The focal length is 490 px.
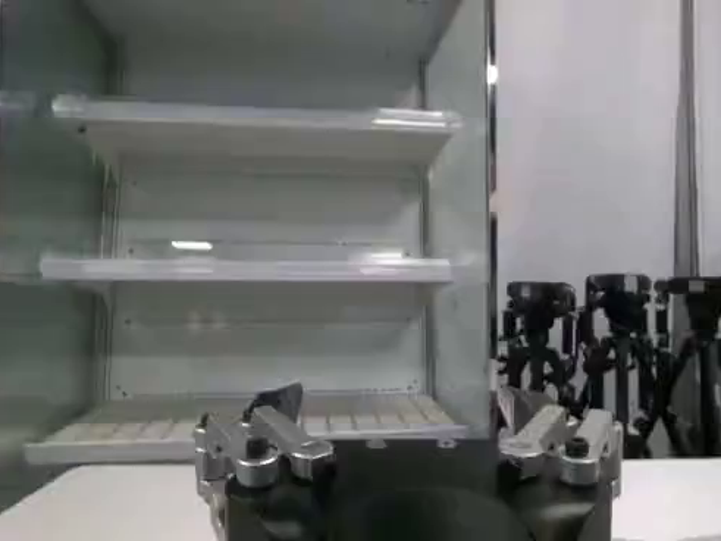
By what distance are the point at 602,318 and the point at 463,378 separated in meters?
0.51

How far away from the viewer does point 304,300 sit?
55.94 inches

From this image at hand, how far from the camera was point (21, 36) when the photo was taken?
3.302ft

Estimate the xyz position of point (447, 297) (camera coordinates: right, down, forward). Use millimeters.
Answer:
(230, 72, 1278)

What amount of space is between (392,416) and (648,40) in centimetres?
179.0

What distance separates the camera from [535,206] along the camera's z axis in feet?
5.81

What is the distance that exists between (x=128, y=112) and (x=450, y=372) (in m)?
0.98

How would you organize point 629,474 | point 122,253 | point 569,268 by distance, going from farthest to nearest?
point 569,268
point 122,253
point 629,474

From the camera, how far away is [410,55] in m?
1.52

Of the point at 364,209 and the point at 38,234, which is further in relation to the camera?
the point at 364,209

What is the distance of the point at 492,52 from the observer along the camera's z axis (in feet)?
3.40

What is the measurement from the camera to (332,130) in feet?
3.80

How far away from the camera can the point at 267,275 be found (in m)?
1.06

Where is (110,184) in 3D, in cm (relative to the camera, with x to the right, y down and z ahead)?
(-70.5, -24.3, 138.6)

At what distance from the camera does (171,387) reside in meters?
1.36

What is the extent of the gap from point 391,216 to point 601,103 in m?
1.01

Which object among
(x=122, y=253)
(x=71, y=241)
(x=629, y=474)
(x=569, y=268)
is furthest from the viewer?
(x=569, y=268)

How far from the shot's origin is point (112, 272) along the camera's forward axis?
1.02m

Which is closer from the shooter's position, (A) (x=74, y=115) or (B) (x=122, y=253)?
(A) (x=74, y=115)

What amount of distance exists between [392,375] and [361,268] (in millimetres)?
471

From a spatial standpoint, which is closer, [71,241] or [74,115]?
[74,115]

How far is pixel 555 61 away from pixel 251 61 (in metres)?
1.13

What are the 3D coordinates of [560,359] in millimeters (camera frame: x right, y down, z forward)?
(495, 220, 1182)
